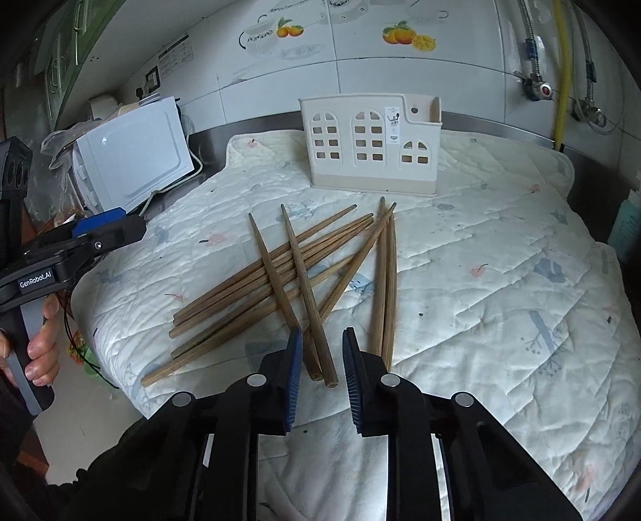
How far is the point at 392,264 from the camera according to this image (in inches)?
8.06

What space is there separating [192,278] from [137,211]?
429 millimetres

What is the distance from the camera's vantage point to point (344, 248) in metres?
0.24

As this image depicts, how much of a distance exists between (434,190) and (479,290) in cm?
18.9

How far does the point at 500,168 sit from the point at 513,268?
27.6 cm

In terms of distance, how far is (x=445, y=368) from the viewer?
134 mm

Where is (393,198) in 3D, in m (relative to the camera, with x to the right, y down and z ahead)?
(0.099, -0.100, 0.310)

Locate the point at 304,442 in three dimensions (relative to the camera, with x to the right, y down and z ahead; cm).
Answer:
(-0.8, 9.3, 11.3)

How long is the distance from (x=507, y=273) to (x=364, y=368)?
189mm

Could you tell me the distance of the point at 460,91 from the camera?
0.30m

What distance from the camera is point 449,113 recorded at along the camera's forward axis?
1.100ft

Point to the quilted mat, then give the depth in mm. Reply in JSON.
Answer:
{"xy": [501, 281], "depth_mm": 178}

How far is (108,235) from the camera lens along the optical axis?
0.366ft

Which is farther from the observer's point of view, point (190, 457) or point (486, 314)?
point (486, 314)

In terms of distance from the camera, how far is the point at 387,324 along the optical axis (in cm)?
16.1

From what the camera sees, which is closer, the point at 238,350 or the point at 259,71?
the point at 238,350

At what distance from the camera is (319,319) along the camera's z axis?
0.17 metres

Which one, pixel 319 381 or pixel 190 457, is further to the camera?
pixel 319 381
